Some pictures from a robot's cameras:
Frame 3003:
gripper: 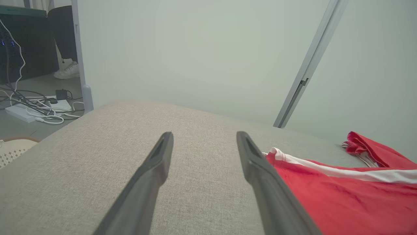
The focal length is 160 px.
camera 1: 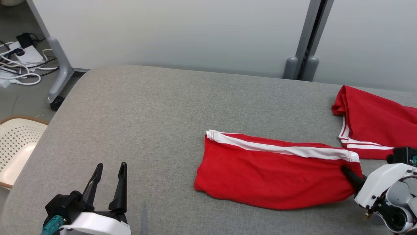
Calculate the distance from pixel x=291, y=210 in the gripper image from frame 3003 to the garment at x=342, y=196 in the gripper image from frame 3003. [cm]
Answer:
~26.9cm
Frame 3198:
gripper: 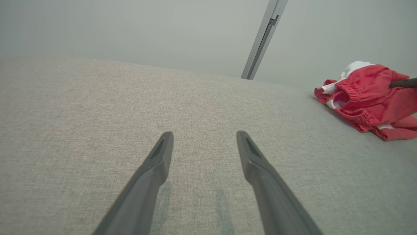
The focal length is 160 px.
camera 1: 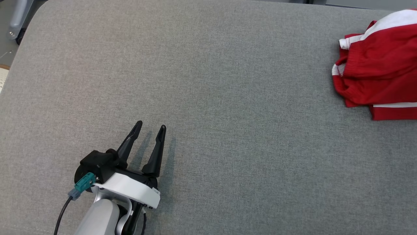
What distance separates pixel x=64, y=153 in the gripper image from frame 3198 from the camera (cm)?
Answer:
~13.5cm
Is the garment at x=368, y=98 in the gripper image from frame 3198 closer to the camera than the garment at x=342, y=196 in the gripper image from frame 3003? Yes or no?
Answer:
No
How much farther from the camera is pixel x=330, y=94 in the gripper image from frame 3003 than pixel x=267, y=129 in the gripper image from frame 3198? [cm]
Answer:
48.4cm
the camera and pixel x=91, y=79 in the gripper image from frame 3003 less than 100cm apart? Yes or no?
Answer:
Yes
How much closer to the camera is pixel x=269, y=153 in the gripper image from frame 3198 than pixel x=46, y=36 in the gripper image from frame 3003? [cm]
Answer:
113.7cm
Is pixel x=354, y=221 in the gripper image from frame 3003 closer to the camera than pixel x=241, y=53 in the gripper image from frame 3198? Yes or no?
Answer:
Yes
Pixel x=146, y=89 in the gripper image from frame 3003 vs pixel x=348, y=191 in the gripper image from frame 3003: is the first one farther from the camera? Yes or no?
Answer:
Yes
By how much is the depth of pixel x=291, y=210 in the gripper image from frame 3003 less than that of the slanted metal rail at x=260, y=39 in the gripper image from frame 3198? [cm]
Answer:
53.2cm
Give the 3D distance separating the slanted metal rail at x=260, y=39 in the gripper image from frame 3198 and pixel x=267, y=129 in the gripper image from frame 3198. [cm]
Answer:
~50.5cm
